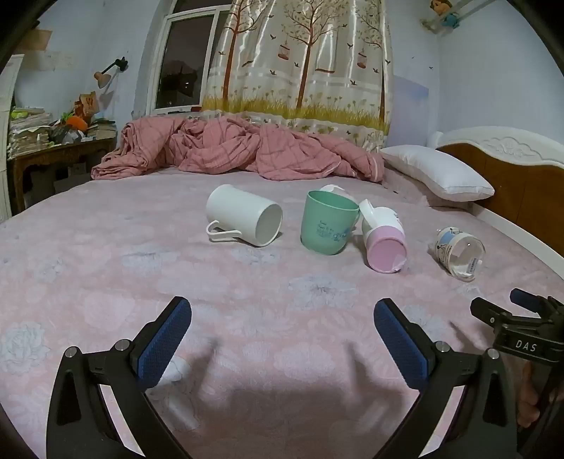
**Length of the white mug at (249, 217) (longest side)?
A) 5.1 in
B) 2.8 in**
A) 5.1 in

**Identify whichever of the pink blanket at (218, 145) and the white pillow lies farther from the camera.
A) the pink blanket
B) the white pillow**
A) the pink blanket

